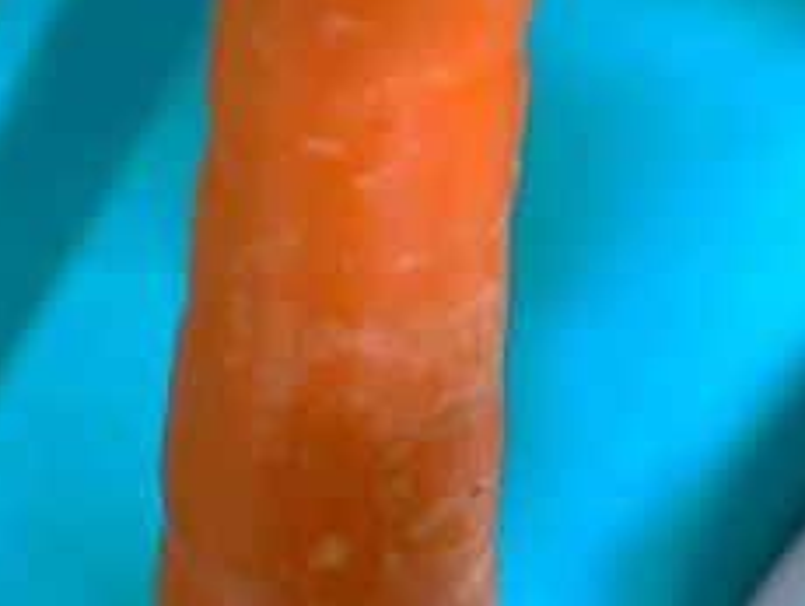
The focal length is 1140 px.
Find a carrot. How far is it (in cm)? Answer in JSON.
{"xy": [334, 387], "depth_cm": 7.4}
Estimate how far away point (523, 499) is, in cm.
13.1
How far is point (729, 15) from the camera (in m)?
0.103
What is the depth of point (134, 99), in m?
0.107
